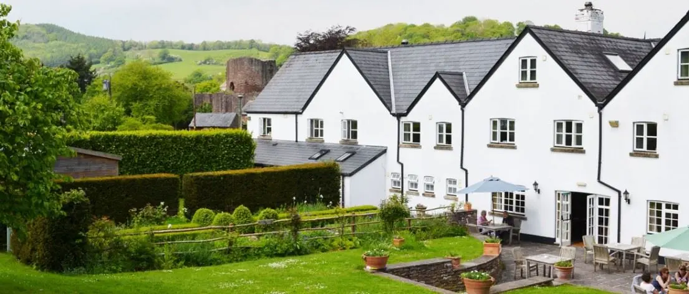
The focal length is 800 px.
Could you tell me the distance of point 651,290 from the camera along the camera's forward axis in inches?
749

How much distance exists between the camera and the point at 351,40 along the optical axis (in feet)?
259

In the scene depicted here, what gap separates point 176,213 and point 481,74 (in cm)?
1491

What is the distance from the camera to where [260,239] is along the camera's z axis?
83.4ft

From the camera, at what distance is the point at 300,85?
4522 centimetres

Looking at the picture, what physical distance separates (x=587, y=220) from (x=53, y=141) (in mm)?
20594

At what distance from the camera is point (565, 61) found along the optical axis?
1217 inches

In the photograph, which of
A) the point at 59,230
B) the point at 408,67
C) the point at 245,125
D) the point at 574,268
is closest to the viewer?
the point at 59,230

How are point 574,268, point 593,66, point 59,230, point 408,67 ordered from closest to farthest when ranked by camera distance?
point 59,230 → point 574,268 → point 593,66 → point 408,67

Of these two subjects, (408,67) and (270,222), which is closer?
(270,222)

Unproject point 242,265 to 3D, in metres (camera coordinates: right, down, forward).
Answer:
(-2.85, 3.33, 22.48)

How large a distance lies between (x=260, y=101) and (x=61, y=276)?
27722mm

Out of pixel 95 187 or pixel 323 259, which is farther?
pixel 95 187

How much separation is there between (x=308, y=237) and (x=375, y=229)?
3.14m

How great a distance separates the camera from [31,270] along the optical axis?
2064cm

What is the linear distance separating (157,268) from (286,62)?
2780 centimetres

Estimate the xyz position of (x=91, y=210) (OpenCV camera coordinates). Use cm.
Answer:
(-900, 228, 2858)

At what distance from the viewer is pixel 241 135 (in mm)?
38719

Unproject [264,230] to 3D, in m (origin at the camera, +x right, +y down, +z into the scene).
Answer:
(-2.68, 2.80, 26.97)

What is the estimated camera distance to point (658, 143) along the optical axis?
27.6 metres

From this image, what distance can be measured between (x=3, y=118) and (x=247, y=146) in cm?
2421

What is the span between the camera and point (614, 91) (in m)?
28.8

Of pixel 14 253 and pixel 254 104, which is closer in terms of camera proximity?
pixel 14 253
